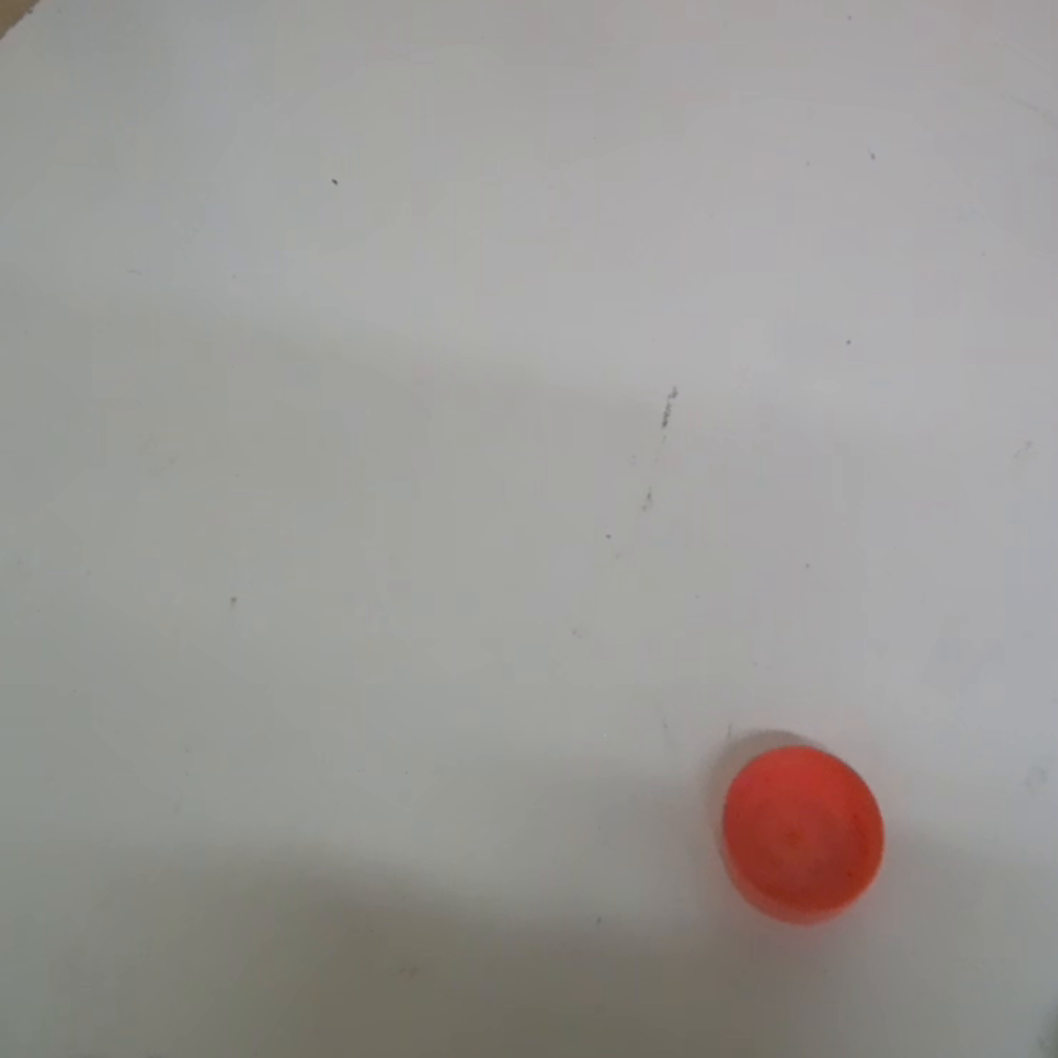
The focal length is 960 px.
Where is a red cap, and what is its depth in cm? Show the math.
Location: (805, 834)
Opposite edges: (802, 746), (802, 923)
Size in pixels = 923 - 746 = 177 px
Real size ≈ 2.7 cm
Depth = focal length · real size / size in pixels = 960 · 2.7 / 177 = 14.6 cm
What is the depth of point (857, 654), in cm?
18.4
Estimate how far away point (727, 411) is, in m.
0.219
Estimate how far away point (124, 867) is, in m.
0.159
